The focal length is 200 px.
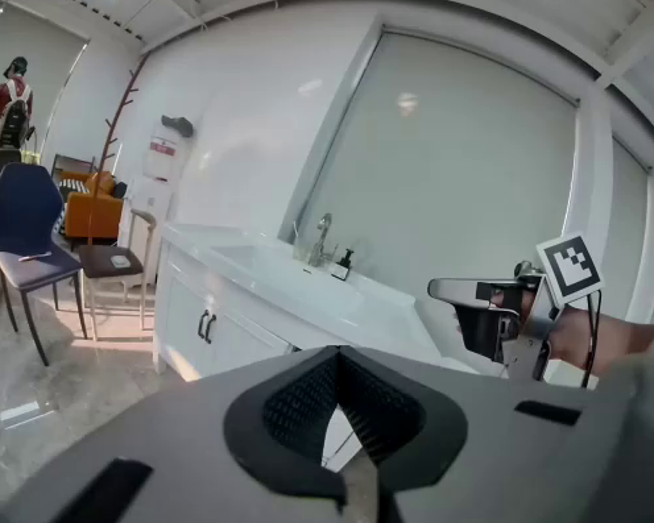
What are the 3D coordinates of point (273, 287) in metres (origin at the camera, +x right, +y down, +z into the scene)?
(-0.143, 0.071, 0.525)

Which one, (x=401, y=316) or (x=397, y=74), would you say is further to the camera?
(x=397, y=74)

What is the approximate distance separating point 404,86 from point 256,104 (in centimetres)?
98.0

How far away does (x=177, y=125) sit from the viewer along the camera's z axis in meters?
1.107

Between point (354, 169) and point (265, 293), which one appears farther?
point (354, 169)

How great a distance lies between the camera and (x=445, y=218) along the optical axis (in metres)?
0.939

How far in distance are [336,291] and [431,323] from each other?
1.885ft

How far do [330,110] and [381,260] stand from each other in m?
0.904

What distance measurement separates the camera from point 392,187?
3.319 ft

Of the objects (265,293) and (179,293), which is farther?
(179,293)

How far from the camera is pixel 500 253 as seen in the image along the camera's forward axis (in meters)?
0.856

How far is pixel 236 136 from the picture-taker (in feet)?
3.684

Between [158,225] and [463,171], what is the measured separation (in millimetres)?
2155

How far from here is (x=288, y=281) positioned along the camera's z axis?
932 mm

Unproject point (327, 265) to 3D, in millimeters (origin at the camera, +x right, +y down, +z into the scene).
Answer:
(3, 19, 958)

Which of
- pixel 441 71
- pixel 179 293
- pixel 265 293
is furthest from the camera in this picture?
pixel 441 71

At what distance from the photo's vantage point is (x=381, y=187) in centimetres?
103.0

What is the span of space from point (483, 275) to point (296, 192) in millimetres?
1114

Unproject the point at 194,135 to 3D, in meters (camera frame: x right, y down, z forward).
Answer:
(-1.086, -0.997, 1.259)

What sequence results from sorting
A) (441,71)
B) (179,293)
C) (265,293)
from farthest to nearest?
(441,71) > (179,293) > (265,293)

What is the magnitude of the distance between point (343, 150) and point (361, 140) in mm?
128

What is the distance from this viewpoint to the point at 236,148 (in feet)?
3.693

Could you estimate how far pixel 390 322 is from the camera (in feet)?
2.325
